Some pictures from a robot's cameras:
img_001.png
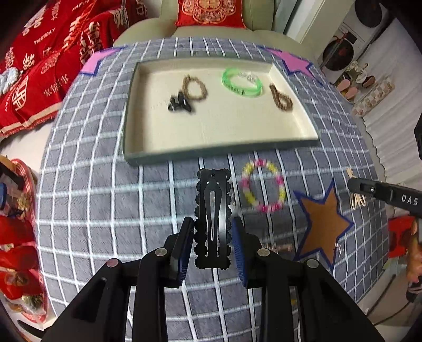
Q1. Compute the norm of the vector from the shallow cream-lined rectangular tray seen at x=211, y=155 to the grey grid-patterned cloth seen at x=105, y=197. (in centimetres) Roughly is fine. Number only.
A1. 15

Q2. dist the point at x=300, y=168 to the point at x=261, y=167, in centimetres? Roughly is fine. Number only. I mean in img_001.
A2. 7

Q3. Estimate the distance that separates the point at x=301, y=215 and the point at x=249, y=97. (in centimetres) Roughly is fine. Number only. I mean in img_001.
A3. 21

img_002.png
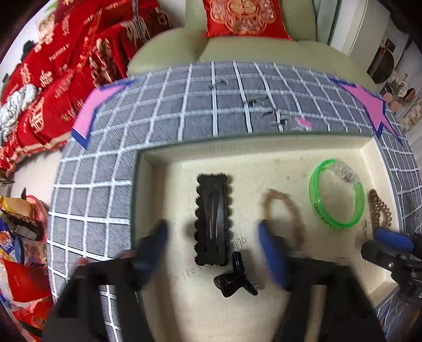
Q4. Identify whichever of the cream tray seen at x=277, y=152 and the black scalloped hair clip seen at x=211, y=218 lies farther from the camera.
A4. cream tray

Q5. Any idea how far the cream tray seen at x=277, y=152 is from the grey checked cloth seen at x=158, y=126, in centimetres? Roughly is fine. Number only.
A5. 14

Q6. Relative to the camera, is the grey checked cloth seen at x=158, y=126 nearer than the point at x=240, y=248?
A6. No.

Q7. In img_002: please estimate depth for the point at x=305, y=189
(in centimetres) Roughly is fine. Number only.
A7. 14

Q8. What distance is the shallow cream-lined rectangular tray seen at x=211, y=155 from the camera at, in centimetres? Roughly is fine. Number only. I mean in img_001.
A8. 21

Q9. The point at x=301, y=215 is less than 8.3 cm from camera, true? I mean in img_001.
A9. No.

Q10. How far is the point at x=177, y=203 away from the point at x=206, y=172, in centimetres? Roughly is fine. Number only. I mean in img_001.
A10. 8

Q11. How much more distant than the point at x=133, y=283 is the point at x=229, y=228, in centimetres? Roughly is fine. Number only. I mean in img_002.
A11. 7

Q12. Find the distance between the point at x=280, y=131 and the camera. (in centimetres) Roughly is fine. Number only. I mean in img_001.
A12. 25

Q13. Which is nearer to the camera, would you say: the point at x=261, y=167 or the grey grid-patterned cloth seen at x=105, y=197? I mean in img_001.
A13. grey grid-patterned cloth seen at x=105, y=197

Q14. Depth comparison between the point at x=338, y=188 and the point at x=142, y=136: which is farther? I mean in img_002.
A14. point at x=142, y=136

